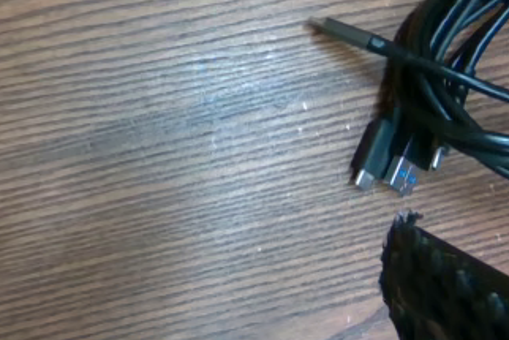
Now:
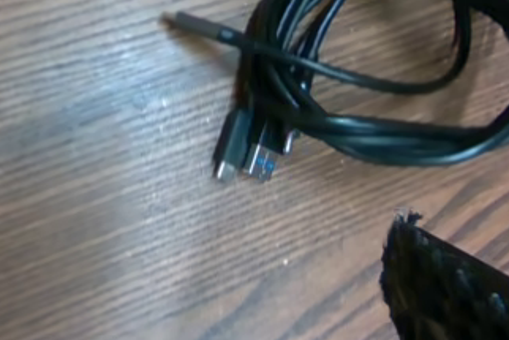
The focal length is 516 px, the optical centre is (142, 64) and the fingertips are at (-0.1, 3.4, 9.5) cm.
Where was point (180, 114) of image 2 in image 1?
[321, 118]
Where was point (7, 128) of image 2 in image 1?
[151, 115]
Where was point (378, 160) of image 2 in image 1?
out of view
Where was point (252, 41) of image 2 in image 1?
[404, 51]
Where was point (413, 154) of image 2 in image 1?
out of view
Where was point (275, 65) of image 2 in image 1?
[428, 77]
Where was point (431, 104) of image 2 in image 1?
out of view
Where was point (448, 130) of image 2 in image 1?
out of view
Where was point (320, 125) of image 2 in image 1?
[475, 142]
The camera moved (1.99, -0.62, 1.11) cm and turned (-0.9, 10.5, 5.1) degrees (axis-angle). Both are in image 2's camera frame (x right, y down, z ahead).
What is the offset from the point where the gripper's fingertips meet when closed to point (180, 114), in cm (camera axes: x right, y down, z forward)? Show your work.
Match in image 1: (321, 118)
Lens distortion: small
Without the rotation = (321, 118) rotated by (0.9, -10.5, -5.1) degrees = (224, 96)
Disparity in x = 224 - 180 = 44 px
Pixels from centre = 224 - 142 = 82 px
Depth = (focal length * move right - pixels from centre * move ahead) / disparity = (516 * 1.99 - 82 * 1.11) / 44 = (1026.84 - 91.02) / 44 = 935.82 / 44 = 21.3 cm
Right of the camera = (x - centre x) * depth / focal length = (180 - 142) * 21.3 / 516 = 1.6 cm
Down from the camera = (y - centre y) * depth / focal length = (114 - 64) * 21.3 / 516 = 2.1 cm
From the fingertips = (right, down, depth) - fingertips = (1.6, 2.1, 21.3) - (-0.1, 3.4, 9.5) = (1.7, -1.3, 11.8) cm
Between the fingers? no
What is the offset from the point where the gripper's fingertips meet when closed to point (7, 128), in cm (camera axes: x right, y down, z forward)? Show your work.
Match in image 1: (151, 115)
Lens distortion: small
Without the rotation = (151, 115) rotated by (0.9, -10.5, -5.1) degrees = (60, 111)
Disparity in x = 60 - 7 = 53 px
Pixels from centre = 60 - 142 = -82 px
Depth = (focal length * move right - pixels from centre * move ahead) / disparity = (516 * 1.99 - (-82) * 1.11) / 53 = (1026.84 - (-91.02)) / 53 = 1117.86 / 53 = 21.1 cm
Right of the camera = (x - centre x) * depth / focal length = (7 - 142) * 21.1 / 516 = -5.5 cm
Down from the camera = (y - centre y) * depth / focal length = (128 - 64) * 21.1 / 516 = 2.6 cm
From the fingertips = (right, down, depth) - fingertips = (-5.5, 2.6, 21.1) - (-0.1, 3.4, 9.5) = (-5.4, -0.8, 11.6) cm
Between the fingers? no
